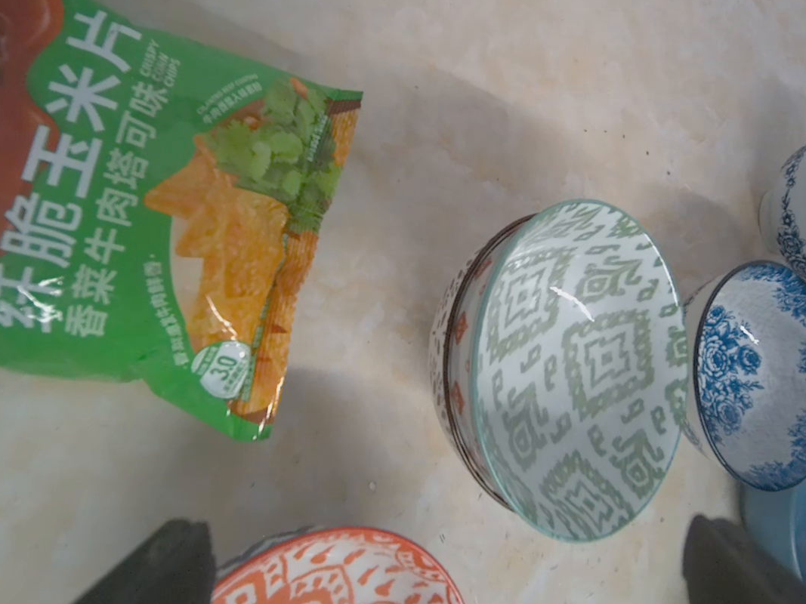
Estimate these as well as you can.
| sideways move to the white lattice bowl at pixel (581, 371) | right: 3 in |
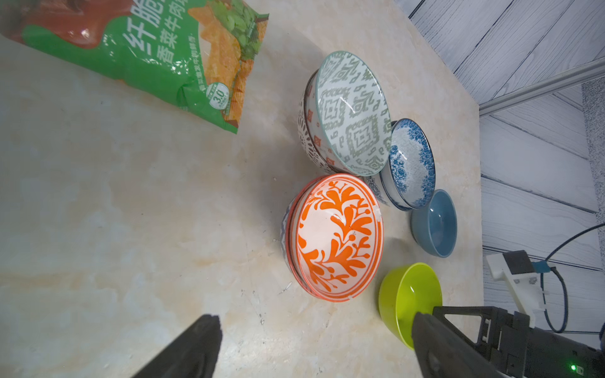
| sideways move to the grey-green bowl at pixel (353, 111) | right: 2 in |
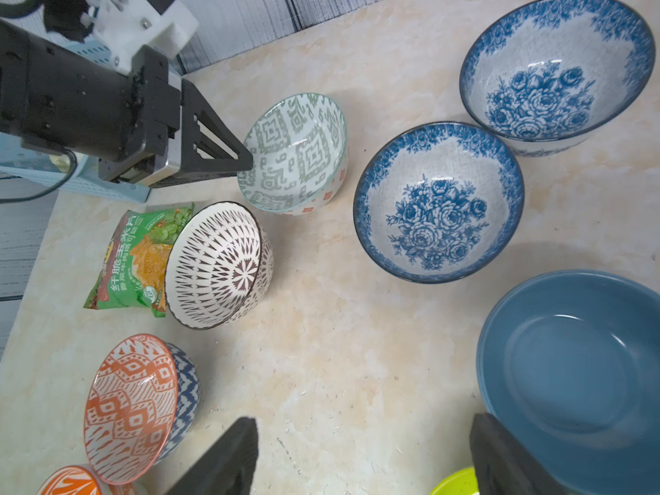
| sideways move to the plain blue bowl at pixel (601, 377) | right: 6 in |
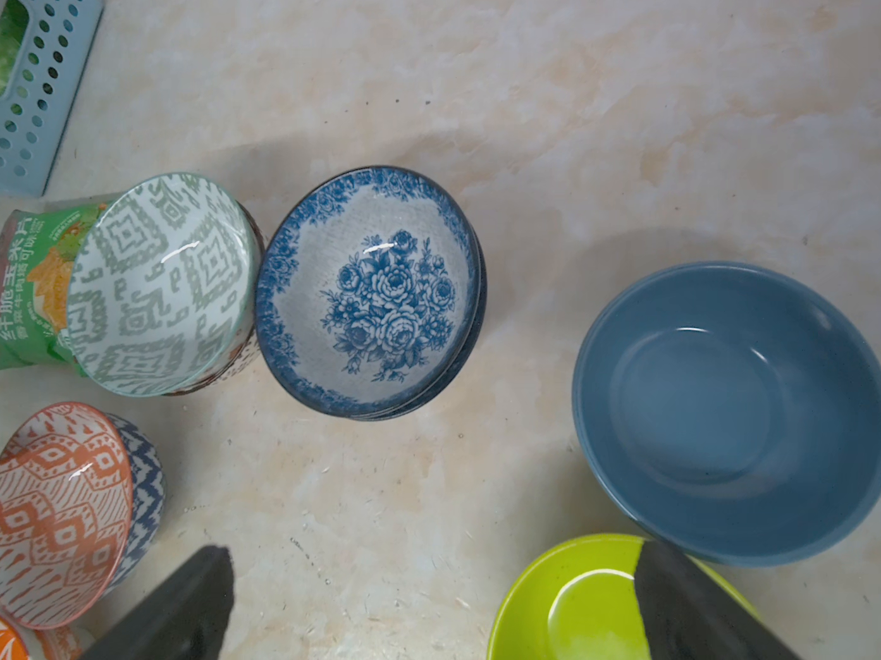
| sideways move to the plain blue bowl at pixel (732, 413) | right: 6 in |
